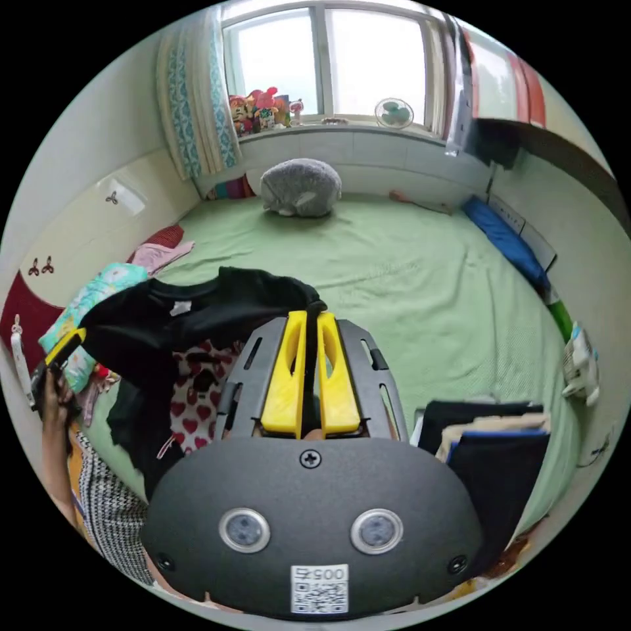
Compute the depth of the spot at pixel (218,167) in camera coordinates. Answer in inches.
30.7 inches
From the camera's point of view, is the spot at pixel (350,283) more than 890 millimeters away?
nope
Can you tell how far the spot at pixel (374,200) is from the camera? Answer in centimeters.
87.8 centimeters
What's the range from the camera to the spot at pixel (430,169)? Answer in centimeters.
72.7 centimeters
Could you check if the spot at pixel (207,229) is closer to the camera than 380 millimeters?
nope
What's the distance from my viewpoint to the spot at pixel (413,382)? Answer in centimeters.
31.2 centimeters
